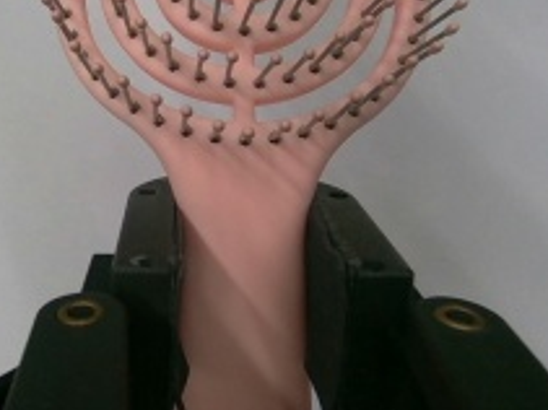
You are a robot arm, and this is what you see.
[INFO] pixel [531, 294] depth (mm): 193
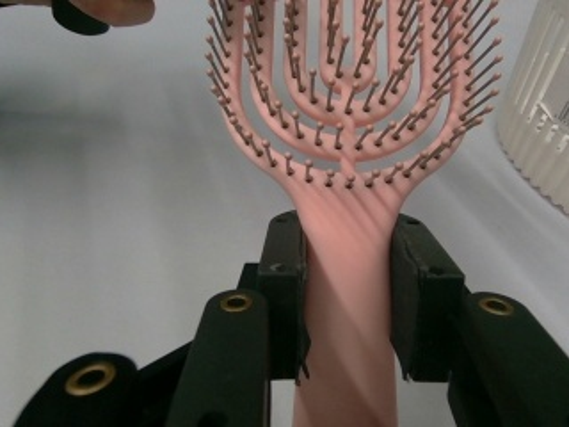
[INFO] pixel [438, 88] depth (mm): 81
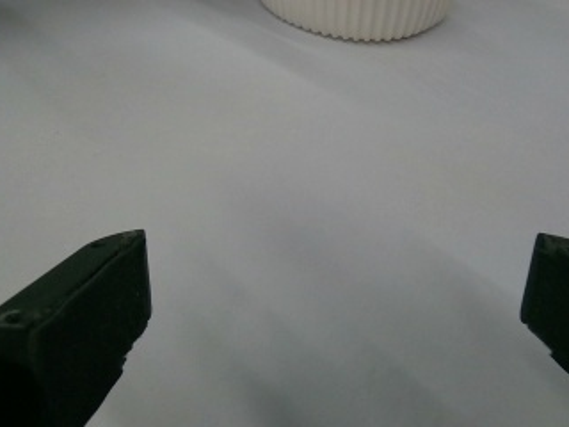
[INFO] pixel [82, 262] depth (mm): 74
